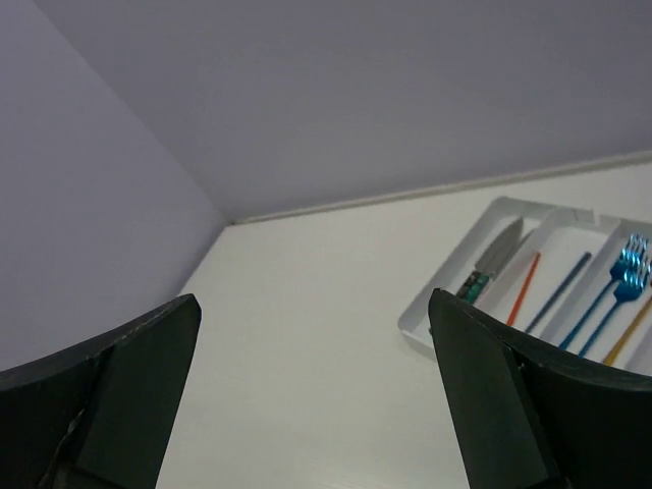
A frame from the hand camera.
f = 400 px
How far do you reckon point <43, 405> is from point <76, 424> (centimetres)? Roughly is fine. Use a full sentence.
The straight-line distance between point <43, 405> and point <76, 424> is 1 cm.
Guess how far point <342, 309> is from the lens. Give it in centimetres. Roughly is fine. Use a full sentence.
The camera is separated from point <342, 309> by 63 cm.
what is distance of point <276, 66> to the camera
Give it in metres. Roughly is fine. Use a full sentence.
Measured from the camera, point <276, 66> is 0.72 m away.
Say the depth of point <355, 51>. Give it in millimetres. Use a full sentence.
The range from the camera to point <355, 51> is 646 mm.
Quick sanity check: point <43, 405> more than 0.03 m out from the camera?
Yes
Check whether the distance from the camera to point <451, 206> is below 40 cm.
No
